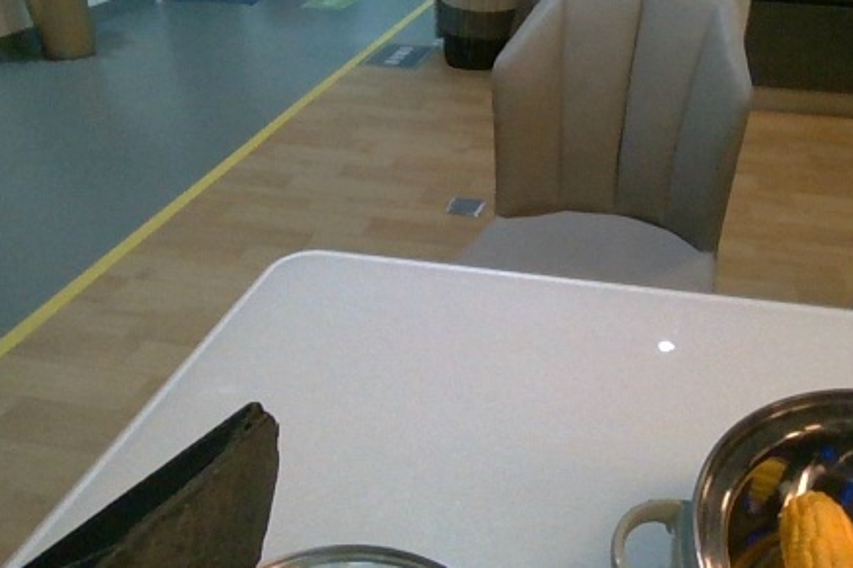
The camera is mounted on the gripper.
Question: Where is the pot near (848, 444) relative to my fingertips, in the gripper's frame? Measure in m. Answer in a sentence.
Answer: In the end effector's own frame, reaching the pot near (848, 444) takes a move of 0.175 m right, 0.233 m down and 0.256 m forward.

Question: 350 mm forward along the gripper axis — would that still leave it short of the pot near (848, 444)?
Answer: No.

